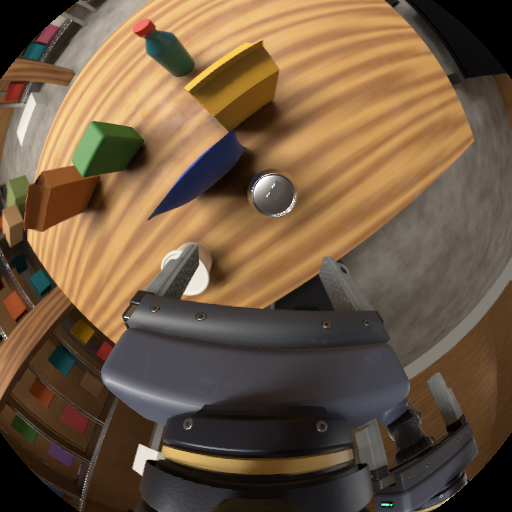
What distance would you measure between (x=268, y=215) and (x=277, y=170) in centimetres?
6.0

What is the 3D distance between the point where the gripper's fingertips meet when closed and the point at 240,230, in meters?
0.228

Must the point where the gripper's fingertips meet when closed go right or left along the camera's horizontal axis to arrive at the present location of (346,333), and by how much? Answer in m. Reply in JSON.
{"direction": "right", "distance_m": 0.032}

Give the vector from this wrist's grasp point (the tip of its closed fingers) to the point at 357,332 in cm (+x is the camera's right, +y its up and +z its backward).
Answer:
(3.8, -2.7, 9.9)

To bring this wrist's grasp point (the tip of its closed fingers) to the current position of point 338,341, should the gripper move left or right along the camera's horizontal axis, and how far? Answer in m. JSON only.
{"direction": "right", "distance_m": 0.027}

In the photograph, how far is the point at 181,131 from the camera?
29.0cm

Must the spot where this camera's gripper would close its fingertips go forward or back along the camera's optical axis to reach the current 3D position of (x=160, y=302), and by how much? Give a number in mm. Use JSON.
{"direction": "back", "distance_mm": 92}

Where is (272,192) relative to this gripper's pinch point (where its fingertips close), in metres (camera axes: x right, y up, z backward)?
(0.016, 0.083, -0.060)

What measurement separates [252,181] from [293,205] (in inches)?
2.40

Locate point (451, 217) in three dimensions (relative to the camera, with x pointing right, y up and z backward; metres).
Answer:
(1.870, 0.368, -1.060)

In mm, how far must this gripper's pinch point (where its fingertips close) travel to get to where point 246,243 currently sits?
234

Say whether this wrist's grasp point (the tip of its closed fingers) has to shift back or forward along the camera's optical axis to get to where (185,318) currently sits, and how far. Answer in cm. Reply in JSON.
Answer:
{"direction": "back", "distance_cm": 9.7}

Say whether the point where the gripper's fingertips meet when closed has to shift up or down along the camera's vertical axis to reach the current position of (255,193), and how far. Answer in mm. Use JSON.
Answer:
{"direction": "up", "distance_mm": 82}

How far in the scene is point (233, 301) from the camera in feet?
1.531

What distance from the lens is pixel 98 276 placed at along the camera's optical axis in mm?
456

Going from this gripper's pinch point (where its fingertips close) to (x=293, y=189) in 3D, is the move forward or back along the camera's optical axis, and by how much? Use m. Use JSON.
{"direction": "forward", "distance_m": 0.058}

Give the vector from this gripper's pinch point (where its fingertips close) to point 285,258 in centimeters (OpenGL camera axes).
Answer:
(6.1, -0.1, -24.4)

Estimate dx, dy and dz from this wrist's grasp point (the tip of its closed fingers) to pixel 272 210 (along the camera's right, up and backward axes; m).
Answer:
(0.017, 0.062, -0.071)

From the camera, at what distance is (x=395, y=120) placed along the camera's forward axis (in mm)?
250

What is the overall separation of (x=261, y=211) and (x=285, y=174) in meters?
0.057
